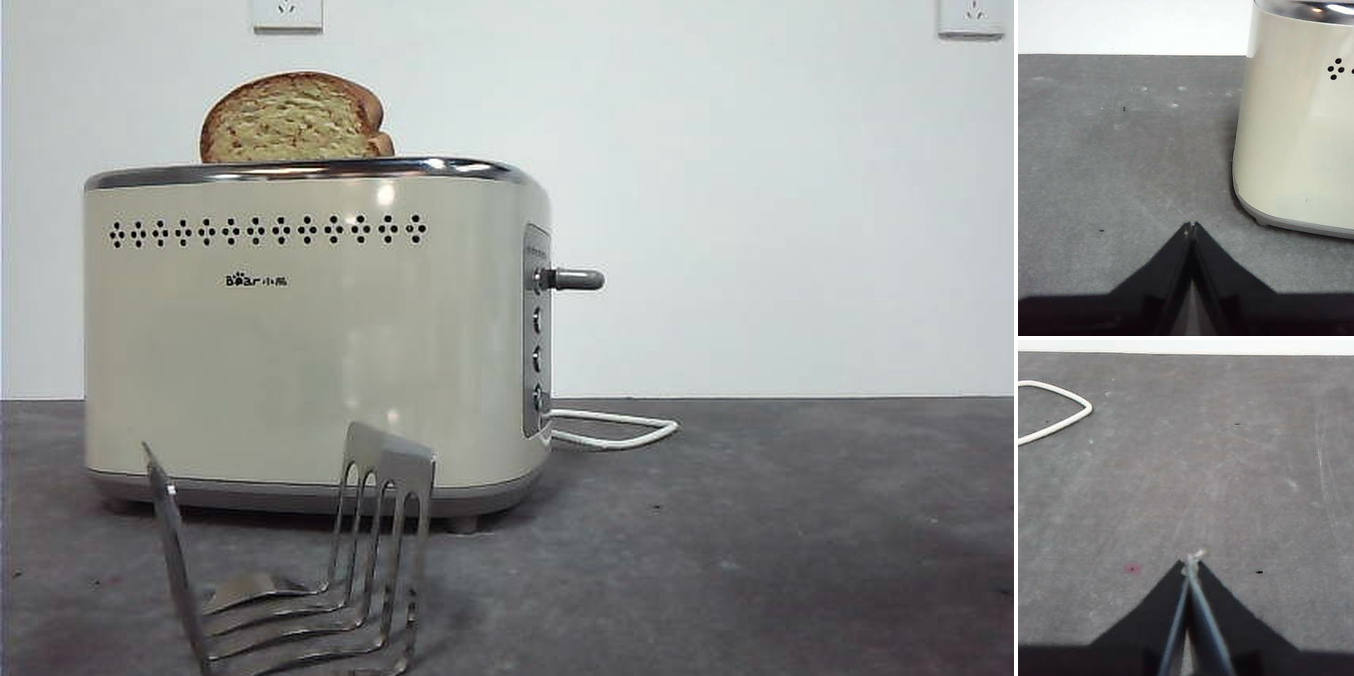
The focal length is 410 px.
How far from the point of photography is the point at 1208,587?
0.11m

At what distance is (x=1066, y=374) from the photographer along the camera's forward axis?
2.020ft

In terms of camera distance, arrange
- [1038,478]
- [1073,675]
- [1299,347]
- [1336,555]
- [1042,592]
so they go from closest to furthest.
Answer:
[1073,675]
[1042,592]
[1336,555]
[1038,478]
[1299,347]

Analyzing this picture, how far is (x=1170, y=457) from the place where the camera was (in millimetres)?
418

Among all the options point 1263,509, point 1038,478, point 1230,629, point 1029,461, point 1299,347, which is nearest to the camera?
point 1230,629

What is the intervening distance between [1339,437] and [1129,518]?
264mm

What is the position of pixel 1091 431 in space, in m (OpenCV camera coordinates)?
(-0.106, -0.086, 0.464)

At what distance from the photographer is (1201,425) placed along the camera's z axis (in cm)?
47.8

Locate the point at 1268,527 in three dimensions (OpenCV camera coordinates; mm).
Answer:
(65, 15, 330)

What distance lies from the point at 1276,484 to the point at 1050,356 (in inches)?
19.26

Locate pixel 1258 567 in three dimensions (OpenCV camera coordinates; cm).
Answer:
(5.1, 4.2, 29.4)

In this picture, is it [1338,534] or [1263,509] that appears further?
[1263,509]

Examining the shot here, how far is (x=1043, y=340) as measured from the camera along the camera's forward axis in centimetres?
70.2

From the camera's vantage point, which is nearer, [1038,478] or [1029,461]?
[1038,478]

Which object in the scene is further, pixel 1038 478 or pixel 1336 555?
pixel 1038 478

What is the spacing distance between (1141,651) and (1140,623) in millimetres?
31

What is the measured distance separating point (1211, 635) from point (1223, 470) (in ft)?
1.04

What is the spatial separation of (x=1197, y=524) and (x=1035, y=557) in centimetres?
12.1

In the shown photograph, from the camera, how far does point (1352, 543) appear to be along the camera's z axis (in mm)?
314

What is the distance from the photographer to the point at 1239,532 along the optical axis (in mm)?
323

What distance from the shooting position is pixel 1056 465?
0.40 m

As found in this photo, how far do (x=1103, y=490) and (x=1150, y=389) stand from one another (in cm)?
25.5

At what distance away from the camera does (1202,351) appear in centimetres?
71.0
